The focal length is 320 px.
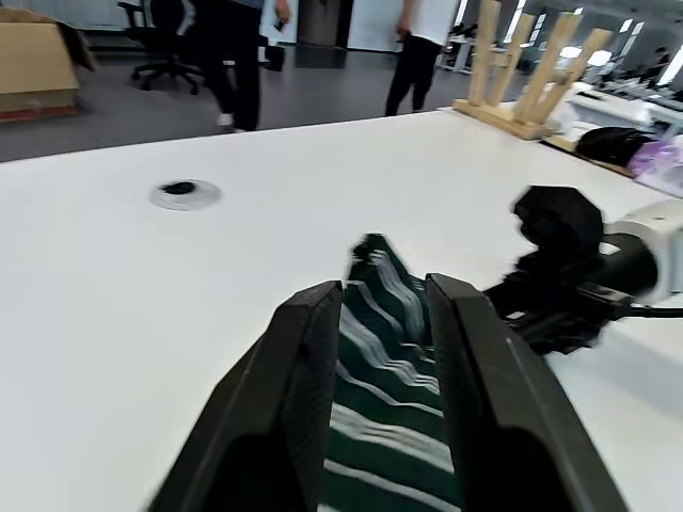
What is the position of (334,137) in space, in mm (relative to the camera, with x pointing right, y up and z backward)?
(-31, 245, -578)

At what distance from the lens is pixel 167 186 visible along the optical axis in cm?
37.2

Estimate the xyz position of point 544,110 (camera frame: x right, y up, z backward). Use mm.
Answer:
(460, 390, -773)

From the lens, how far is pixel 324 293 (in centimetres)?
8.3

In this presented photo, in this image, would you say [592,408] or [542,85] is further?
[542,85]

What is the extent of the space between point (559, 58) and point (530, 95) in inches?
3.39

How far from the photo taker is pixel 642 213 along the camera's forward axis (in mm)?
257

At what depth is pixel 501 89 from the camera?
82.2 cm

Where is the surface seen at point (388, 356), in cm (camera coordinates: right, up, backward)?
(2.5, -5.7, -22.0)

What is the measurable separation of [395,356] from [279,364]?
171 millimetres

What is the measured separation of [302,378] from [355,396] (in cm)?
14.3

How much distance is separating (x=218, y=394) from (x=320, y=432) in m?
0.025

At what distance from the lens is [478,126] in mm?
850

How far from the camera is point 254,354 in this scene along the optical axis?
6.3 cm

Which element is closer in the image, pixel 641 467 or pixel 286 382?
pixel 286 382

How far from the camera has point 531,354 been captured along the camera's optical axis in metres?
0.063

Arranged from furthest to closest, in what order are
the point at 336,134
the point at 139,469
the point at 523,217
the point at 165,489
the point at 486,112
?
the point at 486,112 → the point at 336,134 → the point at 523,217 → the point at 139,469 → the point at 165,489

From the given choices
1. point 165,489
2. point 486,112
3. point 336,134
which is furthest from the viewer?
point 486,112

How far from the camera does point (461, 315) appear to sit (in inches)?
2.73

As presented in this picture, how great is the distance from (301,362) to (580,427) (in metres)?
0.050

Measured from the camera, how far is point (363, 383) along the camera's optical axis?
7.89 inches

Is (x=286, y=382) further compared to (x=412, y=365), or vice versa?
(x=412, y=365)

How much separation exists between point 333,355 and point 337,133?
57.5 centimetres
